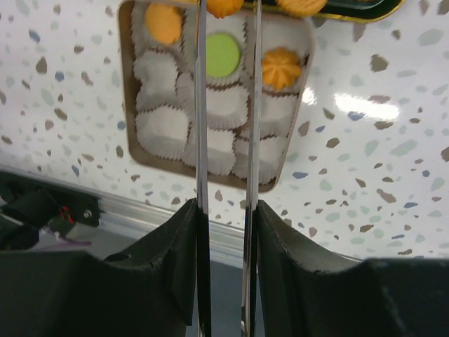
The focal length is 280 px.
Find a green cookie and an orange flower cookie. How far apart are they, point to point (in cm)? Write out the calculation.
Green cookie: at (223, 55), depth ≈ 29.1 cm
Orange flower cookie: at (281, 68), depth ≈ 27.8 cm
Offset in the image plane ≈ 6.2 cm
Depth offset = 29.1 - 27.8 = 1.3 cm
Straight-line distance = sqrt(offset in the image plane^2 + depth offset^2) = sqrt(6.2^2 + 1.3^2) = 6.3 cm
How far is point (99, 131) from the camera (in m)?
0.400
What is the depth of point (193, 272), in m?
0.122
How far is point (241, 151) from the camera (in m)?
0.336
